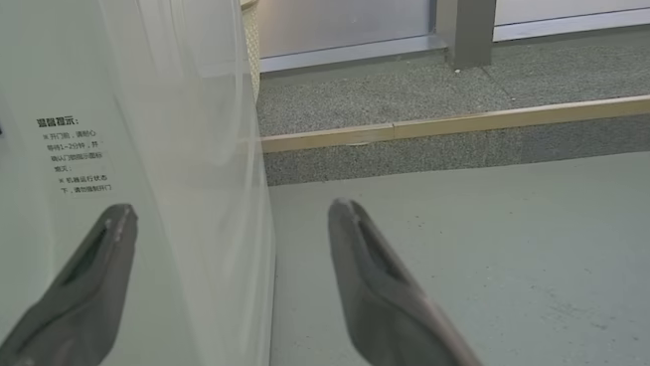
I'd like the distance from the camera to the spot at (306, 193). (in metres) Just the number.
1.025

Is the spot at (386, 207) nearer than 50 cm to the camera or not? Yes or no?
no

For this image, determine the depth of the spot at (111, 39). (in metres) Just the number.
0.218

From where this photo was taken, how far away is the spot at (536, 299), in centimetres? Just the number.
79.1

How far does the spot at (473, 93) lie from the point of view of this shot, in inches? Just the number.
42.3

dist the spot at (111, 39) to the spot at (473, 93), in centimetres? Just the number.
95.5

